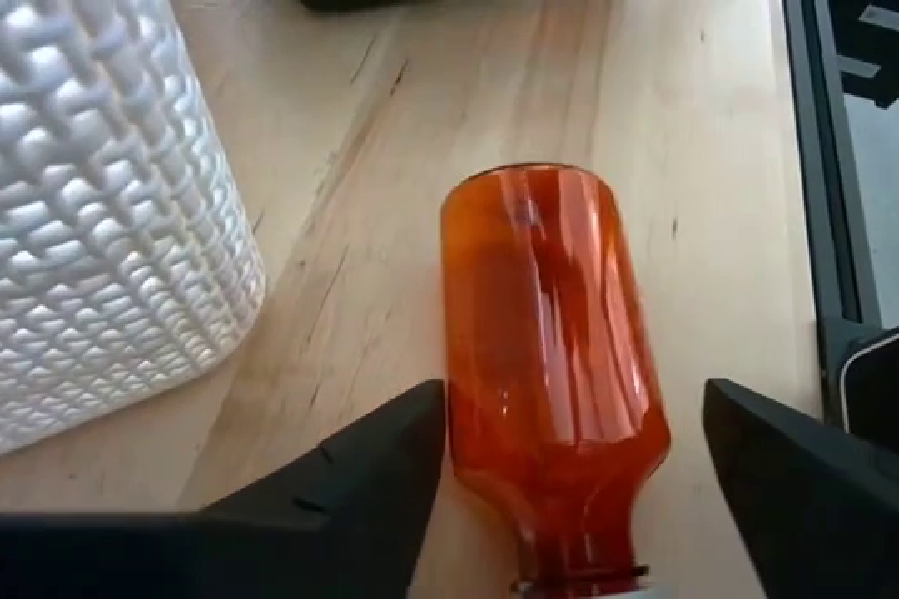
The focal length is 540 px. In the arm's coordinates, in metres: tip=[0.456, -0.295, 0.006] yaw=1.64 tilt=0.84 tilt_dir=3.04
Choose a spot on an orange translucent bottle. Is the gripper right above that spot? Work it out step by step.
Orange translucent bottle: pixel (550, 360)
Going straight down, the gripper lands at: (578, 398)
Error right in the image: about -0.009 m
Error up in the image: about 0.002 m
Image right, in the arm's axes = (cos(yaw), sin(yaw)) = (cos(1.64), sin(1.64)) = (-0.069, 0.998)
Image up, in the arm's axes = (-sin(yaw), cos(yaw)) = (-0.998, -0.069)
Move = error right * image right + error up * image up = -0.009 * (-0.069, 0.998) + 0.002 * (-0.998, -0.069) = (-0.001, -0.009) m
New position = tip + move = (0.456, -0.295) + (-0.001, -0.009) = (0.455, -0.304) m
Distance to move = sqrt((-0.001)^2 + (-0.009)^2) = 0.009 m
Lined up (within 0.02 m)? 0.009 < 0.02, so yes
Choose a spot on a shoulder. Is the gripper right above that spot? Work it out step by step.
Shoulder: pixel (466, 415)
Going straight down, the gripper lands at: (578, 398)
Error right in the image: about -0.023 m
Error up in the image: about -0.006 m
Image right, in the arm's axes = (cos(yaw), sin(yaw)) = (cos(1.64), sin(1.64)) = (-0.069, 0.998)
Image up, in the arm's axes = (-sin(yaw), cos(yaw)) = (-0.998, -0.069)
Move = error right * image right + error up * image up = -0.023 * (-0.069, 0.998) + (-0.006) * (-0.998, -0.069) = (0.008, -0.023) m
New position = tip + move = (0.456, -0.295) + (0.008, -0.023) = (0.464, -0.318) m
Distance to move = sqrt(0.008^2 + (-0.023)^2) = 0.024 m
Lined up (within 0.02 m)? 0.024 >= 0.02, so no
